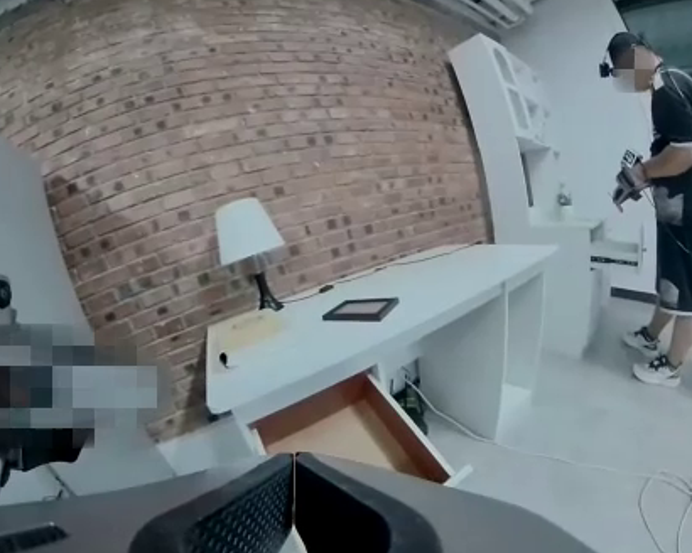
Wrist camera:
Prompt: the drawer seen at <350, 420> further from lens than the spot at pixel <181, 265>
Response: Nope.

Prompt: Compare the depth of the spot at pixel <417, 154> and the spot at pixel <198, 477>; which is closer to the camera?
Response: The spot at pixel <198, 477>.

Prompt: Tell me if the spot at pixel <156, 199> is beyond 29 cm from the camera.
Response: Yep.

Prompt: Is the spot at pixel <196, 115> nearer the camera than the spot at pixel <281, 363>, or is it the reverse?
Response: The spot at pixel <281, 363>.

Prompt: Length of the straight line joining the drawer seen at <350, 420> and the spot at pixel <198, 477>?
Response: 56.5 cm.

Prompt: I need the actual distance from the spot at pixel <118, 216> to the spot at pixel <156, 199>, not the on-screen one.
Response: 13.8 cm.

